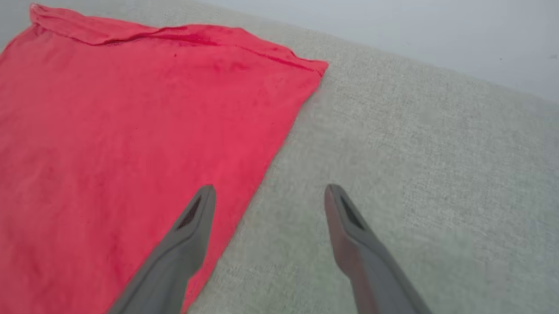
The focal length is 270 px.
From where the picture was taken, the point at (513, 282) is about 18cm away.
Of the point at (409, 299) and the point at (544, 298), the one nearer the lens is the point at (409, 299).
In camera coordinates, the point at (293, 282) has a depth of 17cm.
